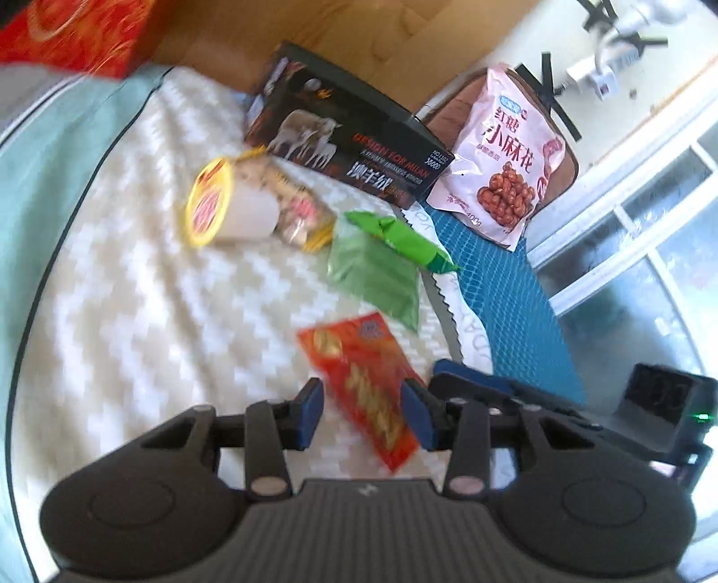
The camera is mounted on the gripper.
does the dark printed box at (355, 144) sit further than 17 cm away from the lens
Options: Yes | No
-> Yes
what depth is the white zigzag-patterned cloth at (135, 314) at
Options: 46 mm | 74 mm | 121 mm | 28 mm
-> 121 mm
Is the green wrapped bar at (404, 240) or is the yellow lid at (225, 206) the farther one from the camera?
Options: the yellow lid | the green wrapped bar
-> the green wrapped bar
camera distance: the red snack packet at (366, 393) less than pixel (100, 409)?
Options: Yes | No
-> No
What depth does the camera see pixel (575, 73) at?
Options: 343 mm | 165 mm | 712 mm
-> 343 mm
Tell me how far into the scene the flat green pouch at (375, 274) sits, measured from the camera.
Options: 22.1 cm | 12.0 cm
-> 22.1 cm
